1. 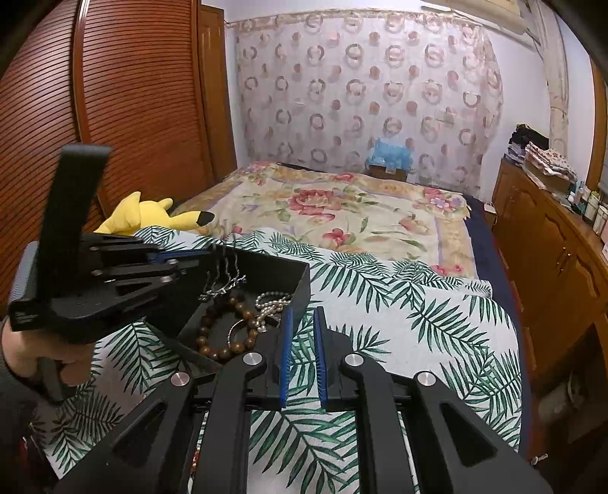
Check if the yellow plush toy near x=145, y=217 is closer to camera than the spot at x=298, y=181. Yes.
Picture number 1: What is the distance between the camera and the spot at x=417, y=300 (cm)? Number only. 25.8
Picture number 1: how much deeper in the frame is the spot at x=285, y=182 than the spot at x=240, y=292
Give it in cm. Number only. 101.1
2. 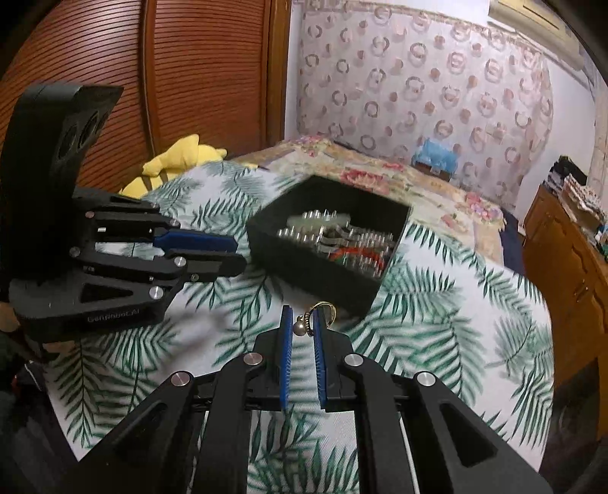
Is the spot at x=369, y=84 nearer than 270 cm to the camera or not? Yes.
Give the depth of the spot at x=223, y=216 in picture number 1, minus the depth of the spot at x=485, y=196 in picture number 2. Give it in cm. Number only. -52.5
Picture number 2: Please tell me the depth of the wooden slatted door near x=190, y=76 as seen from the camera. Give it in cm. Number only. 70.4
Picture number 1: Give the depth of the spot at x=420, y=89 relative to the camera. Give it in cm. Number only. 129.8
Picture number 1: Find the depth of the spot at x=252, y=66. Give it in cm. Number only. 158.4
